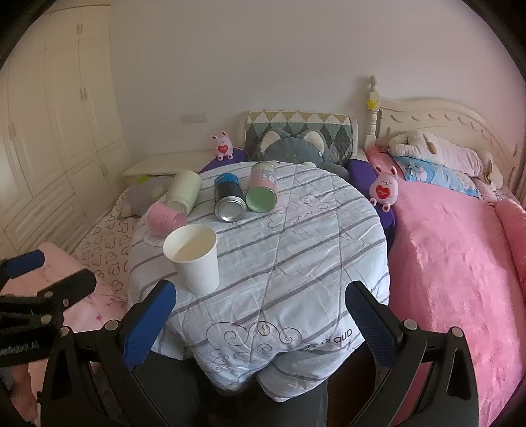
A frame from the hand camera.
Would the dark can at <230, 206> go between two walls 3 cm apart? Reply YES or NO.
NO.
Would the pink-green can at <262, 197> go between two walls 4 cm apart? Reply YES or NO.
NO.
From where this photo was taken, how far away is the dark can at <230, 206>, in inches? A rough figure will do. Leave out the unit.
16
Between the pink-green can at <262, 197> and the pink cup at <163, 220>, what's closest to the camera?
pink cup
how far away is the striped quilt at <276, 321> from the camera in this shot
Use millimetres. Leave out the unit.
243
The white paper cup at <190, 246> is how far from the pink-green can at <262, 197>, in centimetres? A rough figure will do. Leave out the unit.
19
